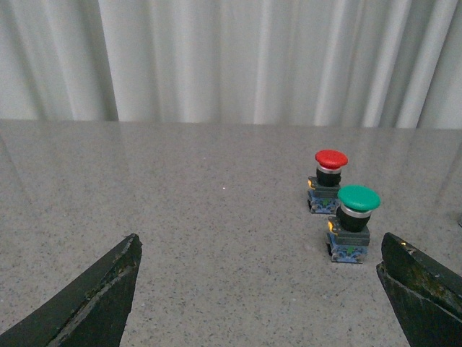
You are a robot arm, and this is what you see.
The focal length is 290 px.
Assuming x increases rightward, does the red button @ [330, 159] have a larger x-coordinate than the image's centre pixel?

yes

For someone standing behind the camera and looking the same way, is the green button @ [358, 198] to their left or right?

right

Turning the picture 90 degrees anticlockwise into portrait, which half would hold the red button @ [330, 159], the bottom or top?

top

